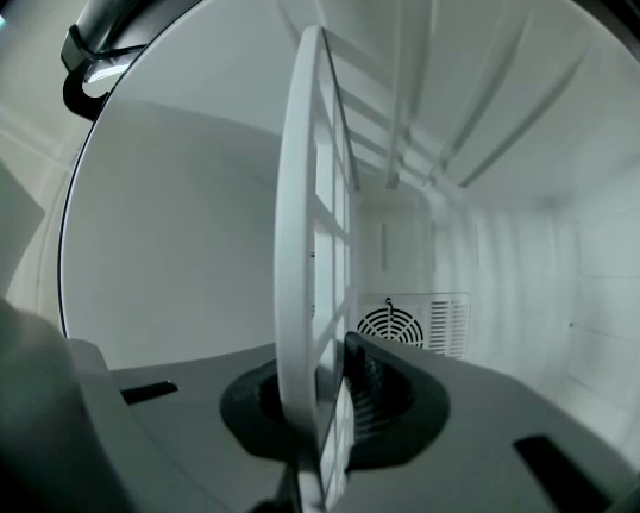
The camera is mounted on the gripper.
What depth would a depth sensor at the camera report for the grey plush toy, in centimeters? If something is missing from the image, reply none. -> none
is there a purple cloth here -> no
